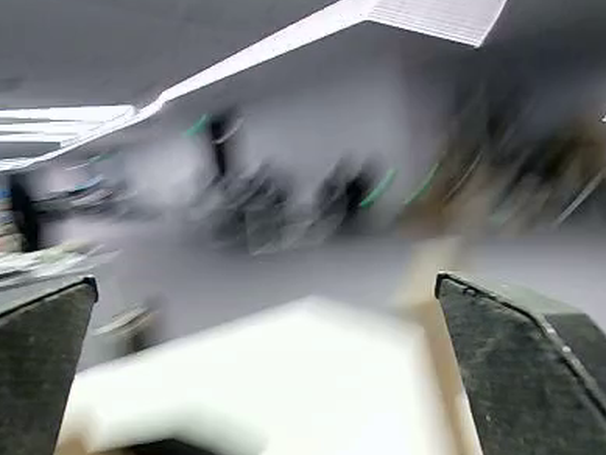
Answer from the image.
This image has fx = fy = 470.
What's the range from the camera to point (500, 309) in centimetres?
approximately 8.2 cm
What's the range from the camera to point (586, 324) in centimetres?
approximately 7.0 cm
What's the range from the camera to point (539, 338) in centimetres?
approximately 7.1 cm
